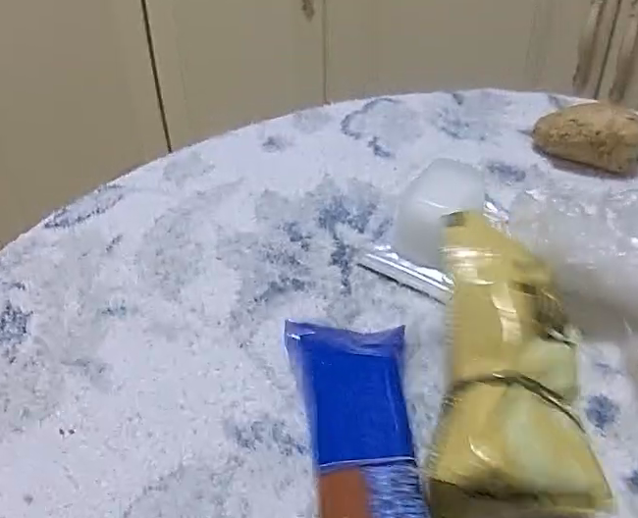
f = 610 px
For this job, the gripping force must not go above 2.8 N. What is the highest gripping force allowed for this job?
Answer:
The highest gripping force allowed is 2.8 N.
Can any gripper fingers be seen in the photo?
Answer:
No, no gripper fingers are in view.
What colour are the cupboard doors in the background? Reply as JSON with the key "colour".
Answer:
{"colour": "beige"}
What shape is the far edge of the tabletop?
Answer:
curved, like a circle
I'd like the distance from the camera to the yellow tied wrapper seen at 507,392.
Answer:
Close to 128 millimeters.
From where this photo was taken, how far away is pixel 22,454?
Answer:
About 149 millimeters from the camera.
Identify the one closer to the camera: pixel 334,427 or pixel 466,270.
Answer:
pixel 334,427
